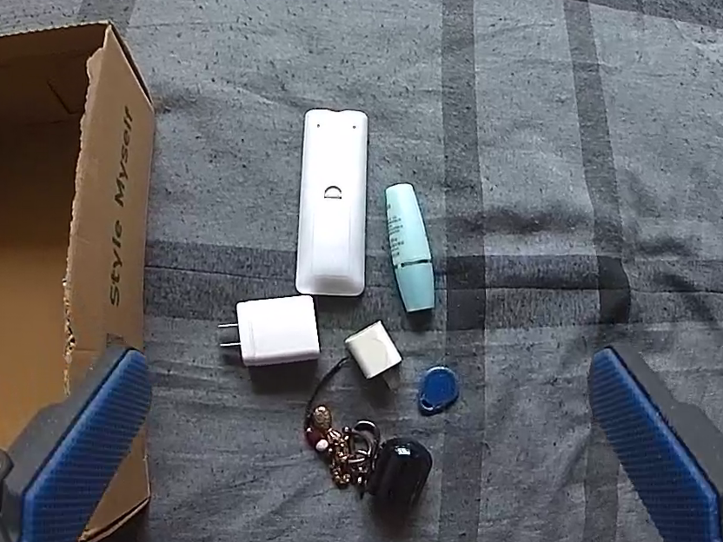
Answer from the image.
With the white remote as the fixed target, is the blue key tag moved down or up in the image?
up
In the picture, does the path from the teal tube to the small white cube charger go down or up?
down
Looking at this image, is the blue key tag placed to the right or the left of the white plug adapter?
right
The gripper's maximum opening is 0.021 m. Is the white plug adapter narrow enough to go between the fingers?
Nope
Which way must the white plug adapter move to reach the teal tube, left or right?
right
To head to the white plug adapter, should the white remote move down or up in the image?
down
